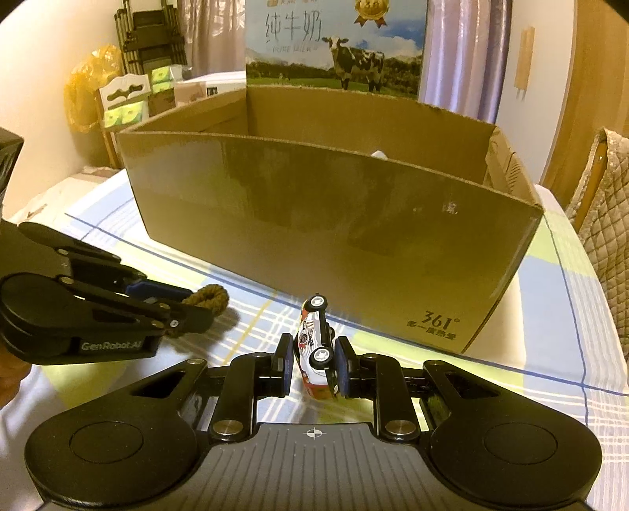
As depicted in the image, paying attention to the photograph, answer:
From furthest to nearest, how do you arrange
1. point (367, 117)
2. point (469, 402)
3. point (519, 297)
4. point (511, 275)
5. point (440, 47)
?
1. point (440, 47)
2. point (367, 117)
3. point (519, 297)
4. point (511, 275)
5. point (469, 402)

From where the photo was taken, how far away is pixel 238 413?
0.204 ft

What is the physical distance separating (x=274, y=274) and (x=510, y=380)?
0.202 meters

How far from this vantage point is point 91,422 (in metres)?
0.046

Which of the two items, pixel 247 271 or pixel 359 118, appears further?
pixel 359 118

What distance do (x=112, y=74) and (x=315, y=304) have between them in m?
1.631

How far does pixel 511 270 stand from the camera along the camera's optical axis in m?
0.134

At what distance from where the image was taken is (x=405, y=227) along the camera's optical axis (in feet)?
0.486

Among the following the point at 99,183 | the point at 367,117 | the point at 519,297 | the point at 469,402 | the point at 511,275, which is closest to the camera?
the point at 469,402

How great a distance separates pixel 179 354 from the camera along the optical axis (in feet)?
0.635

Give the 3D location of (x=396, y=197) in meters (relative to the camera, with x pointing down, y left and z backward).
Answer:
(-0.037, -0.041, -0.140)

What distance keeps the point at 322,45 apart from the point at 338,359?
397 mm

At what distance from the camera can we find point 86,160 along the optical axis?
1.217 meters

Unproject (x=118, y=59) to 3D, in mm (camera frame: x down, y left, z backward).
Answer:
(-1110, 1019, -970)

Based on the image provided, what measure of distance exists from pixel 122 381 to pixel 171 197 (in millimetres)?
154

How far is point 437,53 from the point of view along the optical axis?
92.4 centimetres

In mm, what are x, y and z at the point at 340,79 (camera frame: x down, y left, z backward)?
(-264, -36, -340)

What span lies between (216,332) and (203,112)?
25.3 centimetres

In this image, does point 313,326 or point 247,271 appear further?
point 247,271

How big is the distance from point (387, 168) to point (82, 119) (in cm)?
164.5

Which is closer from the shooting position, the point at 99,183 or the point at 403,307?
the point at 403,307

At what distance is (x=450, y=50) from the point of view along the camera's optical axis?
0.887 metres

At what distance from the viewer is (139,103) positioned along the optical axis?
83.6 cm
